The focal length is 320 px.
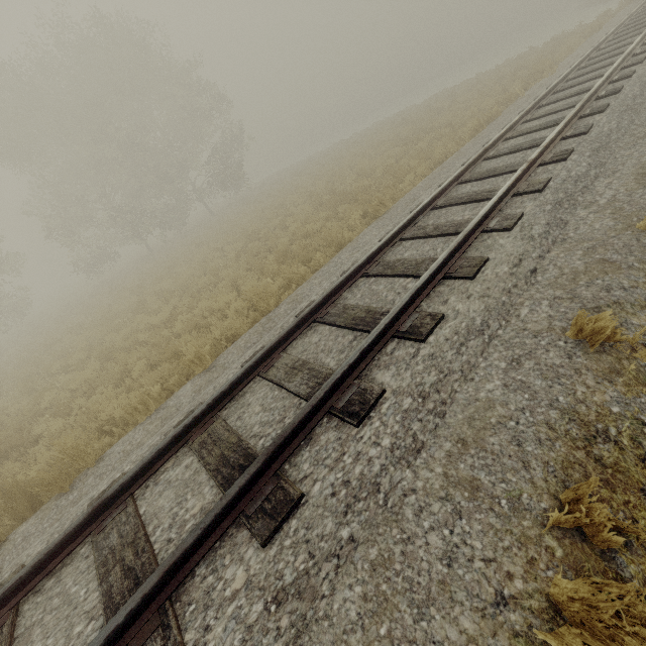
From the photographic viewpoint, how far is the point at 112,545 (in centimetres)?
319

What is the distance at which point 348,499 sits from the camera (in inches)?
102

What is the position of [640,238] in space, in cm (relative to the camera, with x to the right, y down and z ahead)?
(357, -95, 363)

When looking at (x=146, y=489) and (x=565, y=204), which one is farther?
(x=565, y=204)

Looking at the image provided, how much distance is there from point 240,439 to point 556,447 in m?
2.92

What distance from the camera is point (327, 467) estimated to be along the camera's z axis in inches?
112

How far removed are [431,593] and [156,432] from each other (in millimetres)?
4307

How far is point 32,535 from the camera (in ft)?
13.9

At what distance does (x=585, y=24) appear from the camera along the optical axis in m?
22.0

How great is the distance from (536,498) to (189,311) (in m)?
9.39

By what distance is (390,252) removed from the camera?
5930mm

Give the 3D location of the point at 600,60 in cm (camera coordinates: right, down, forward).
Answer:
(898, -852, 1047)

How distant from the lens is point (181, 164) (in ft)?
87.8

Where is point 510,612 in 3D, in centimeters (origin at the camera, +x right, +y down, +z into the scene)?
(106, 163, 182)

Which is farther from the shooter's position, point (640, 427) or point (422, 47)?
point (422, 47)

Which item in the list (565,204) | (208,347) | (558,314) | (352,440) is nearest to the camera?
(352,440)

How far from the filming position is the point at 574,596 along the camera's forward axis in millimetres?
1730

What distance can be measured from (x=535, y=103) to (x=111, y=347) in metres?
14.6

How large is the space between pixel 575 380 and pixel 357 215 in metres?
7.69

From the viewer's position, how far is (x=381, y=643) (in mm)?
1913

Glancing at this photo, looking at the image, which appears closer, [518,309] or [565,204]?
[518,309]

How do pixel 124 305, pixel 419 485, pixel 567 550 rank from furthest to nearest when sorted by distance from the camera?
pixel 124 305 → pixel 419 485 → pixel 567 550
